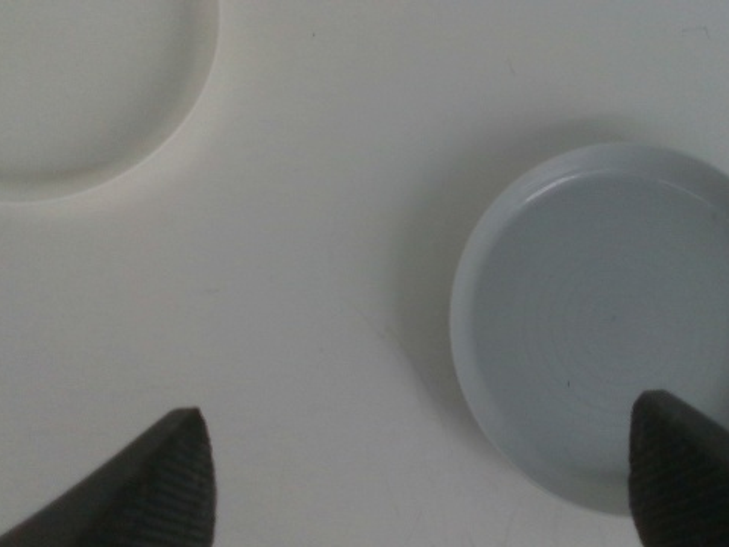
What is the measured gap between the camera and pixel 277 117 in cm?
35.7

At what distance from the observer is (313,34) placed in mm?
365

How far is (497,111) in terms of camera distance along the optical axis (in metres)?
0.360

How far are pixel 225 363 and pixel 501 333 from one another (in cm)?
13.6

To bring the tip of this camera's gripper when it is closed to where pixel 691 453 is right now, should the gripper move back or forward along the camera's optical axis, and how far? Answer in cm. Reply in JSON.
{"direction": "back", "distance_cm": 2.6}

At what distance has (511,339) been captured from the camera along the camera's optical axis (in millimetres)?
340

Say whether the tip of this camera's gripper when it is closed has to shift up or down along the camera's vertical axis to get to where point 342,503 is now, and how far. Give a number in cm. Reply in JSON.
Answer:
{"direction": "down", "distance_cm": 8.0}

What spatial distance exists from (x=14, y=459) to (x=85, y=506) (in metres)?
0.280

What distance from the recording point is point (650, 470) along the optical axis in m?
0.105

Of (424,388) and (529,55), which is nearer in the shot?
(424,388)

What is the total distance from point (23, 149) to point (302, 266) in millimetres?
147

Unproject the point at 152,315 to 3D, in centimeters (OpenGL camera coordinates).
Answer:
(-10.1, -2.0, -33.9)

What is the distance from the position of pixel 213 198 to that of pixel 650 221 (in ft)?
0.727

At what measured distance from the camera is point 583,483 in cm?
32.7

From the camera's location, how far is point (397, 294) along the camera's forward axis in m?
0.344

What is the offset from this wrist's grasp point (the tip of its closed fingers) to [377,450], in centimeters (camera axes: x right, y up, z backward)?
(-0.6, -5.6, -21.4)

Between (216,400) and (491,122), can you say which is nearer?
(216,400)

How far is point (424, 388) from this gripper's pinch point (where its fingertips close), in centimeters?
22.1

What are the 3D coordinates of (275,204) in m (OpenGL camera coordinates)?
(-0.044, 0.035, -0.349)

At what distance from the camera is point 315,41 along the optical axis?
1.195 feet

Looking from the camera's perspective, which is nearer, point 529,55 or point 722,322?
point 722,322

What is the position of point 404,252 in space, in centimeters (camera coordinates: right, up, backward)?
(2.0, 1.0, -34.7)

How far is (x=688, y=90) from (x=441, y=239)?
159mm

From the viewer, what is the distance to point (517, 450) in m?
0.326

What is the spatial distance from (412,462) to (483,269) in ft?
0.333
